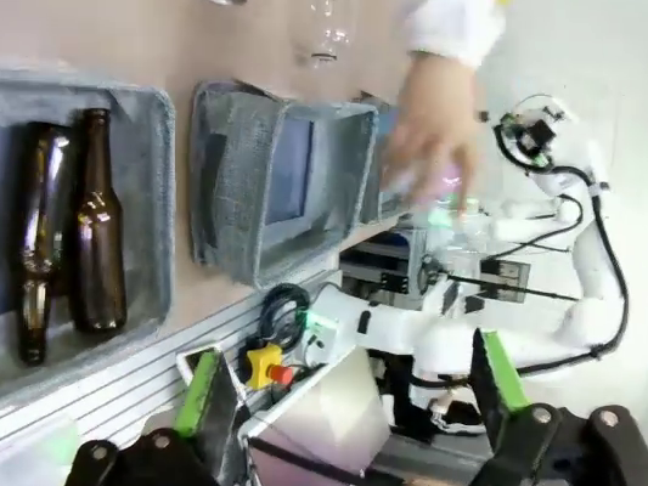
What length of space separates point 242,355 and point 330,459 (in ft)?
1.514

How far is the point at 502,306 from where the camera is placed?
3472mm

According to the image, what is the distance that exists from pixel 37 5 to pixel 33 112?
0.094m

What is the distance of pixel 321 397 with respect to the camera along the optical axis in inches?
43.93

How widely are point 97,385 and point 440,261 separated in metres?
2.045

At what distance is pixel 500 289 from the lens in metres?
2.906

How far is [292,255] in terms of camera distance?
0.606 meters

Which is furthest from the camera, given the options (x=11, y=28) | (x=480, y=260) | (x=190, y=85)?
(x=480, y=260)

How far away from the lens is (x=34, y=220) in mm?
281

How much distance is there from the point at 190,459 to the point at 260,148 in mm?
366

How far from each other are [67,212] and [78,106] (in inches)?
3.78

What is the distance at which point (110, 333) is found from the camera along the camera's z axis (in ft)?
1.163

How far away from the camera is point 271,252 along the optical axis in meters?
0.618

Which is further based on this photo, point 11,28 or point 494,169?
point 494,169

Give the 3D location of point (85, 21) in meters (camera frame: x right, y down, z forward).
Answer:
(-0.216, -0.199, 0.322)

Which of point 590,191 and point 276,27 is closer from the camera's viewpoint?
point 276,27

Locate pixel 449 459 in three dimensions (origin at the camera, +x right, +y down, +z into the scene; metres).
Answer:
(1.014, 1.774, 3.203)

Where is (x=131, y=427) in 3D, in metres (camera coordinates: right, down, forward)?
(-0.310, 0.297, 0.624)

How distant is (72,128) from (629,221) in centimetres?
356.0

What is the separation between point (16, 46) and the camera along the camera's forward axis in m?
0.270

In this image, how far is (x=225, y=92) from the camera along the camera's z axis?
18.55 inches

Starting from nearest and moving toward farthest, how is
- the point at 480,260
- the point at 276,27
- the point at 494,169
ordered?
the point at 276,27 → the point at 480,260 → the point at 494,169
